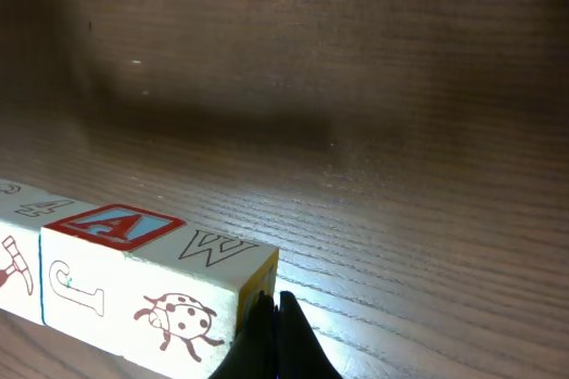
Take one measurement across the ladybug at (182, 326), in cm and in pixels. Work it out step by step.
Physical size ≈ 2.0 cm
Endpoints: (148, 308), (217, 345)
Size in the image = √((217 − 148)² + (345 − 308)²) = 78 px
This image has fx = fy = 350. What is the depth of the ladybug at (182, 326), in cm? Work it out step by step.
Depth = focal length × physical size ÷ size in the image = 350 × 2.0 ÷ 78 = 9.0 cm
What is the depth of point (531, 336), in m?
0.153
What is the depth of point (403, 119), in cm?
15.8
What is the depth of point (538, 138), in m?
0.144
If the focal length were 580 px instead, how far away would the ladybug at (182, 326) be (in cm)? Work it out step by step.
Depth = focal length × physical size ÷ size in the image = 580 × 2.0 ÷ 78 = 14.9 cm
